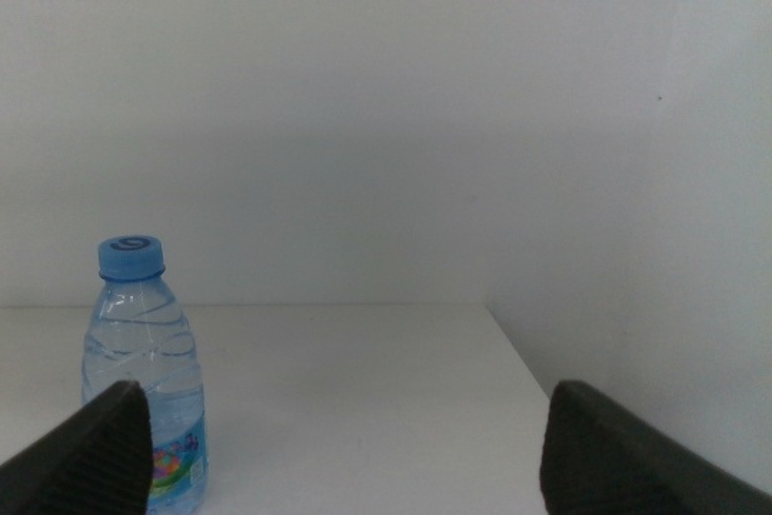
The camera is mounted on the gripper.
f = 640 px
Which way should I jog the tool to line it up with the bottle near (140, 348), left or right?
The bottle near (140, 348)? left.

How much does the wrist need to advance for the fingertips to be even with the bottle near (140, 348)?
Roughly 18.7 centimetres ahead of the tips.

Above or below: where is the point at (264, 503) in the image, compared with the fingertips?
In the image, the point at (264, 503) is below the fingertips.

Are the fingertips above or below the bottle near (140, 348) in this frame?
The fingertips appear below the bottle near (140, 348) in the frame.

